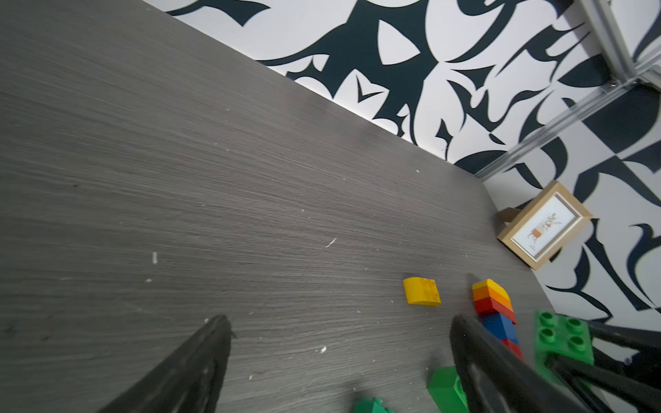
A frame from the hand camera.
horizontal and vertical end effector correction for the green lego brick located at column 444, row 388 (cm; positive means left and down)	[-12.2, +21.0]
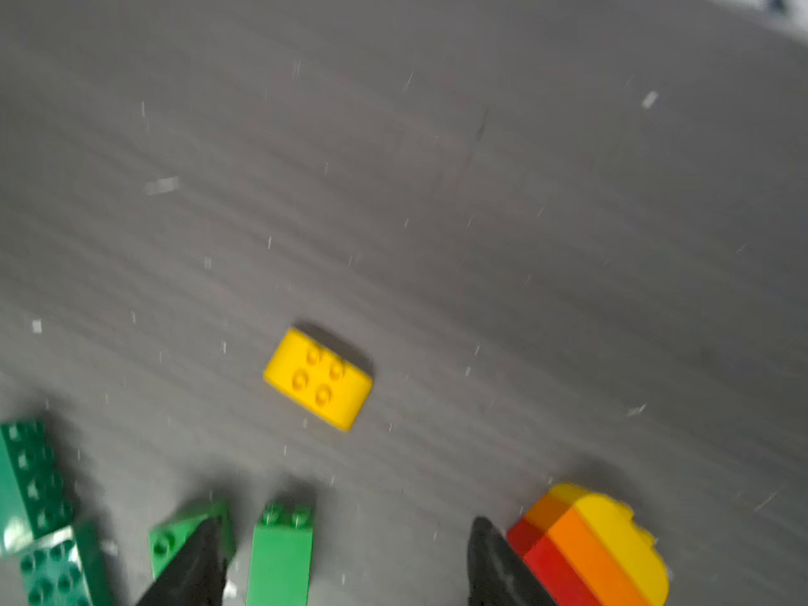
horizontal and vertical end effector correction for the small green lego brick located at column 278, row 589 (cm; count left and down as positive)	[+3.9, +13.5]
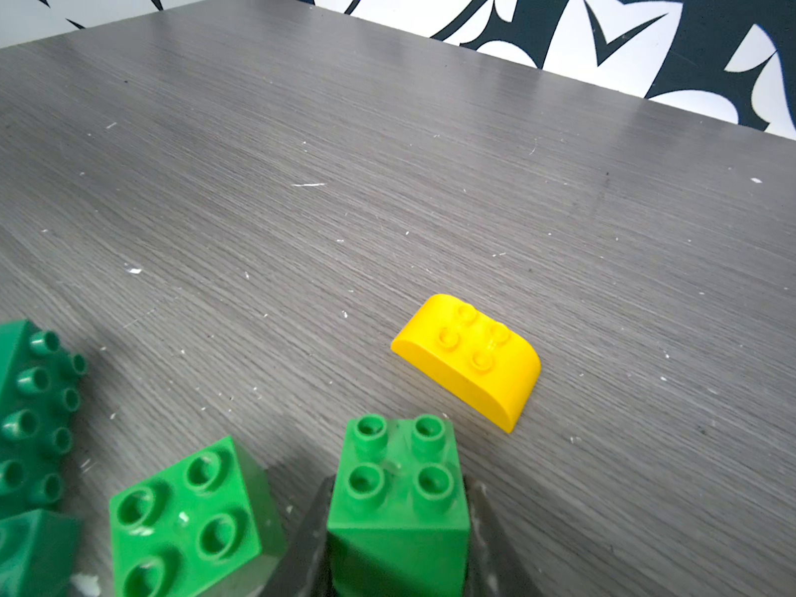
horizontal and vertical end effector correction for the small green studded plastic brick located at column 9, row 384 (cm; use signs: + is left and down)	[+13.4, -1.4]
